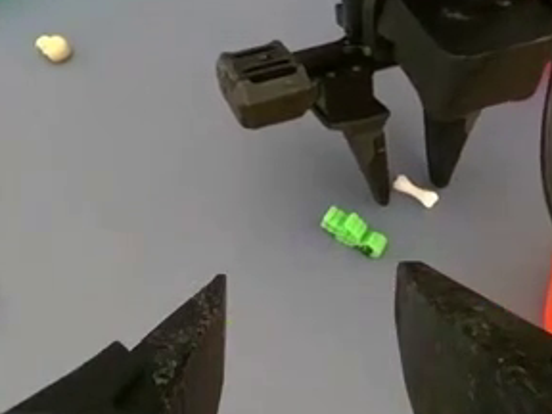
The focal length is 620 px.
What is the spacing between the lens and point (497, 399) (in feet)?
0.237

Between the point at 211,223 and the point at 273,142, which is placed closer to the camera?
the point at 211,223

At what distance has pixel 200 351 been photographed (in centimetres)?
7.4

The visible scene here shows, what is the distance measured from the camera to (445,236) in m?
0.336

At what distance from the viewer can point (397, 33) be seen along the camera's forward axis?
25.5 cm

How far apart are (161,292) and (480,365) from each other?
0.262 meters

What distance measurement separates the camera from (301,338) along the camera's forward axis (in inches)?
12.11

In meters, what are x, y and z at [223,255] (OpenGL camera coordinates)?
(-0.029, -0.026, -0.333)

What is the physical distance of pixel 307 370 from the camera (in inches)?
11.80

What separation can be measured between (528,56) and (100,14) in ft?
1.038

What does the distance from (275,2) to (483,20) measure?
23.4 cm

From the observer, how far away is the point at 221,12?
437 mm

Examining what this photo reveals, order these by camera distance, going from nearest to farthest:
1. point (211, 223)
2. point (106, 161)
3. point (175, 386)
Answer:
point (175, 386), point (211, 223), point (106, 161)

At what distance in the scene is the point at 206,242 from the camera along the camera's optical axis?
1.107 feet

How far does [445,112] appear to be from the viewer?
9.65 inches

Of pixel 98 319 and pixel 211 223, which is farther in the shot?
pixel 211 223

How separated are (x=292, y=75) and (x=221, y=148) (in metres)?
0.109

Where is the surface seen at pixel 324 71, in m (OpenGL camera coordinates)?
(0.022, 0.063, -0.289)

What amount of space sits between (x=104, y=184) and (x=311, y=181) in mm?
121

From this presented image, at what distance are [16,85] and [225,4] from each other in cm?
15.6

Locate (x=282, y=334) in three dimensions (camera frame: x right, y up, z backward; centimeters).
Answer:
(0.3, -6.3, -30.9)

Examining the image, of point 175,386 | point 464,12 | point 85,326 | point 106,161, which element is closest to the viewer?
point 175,386
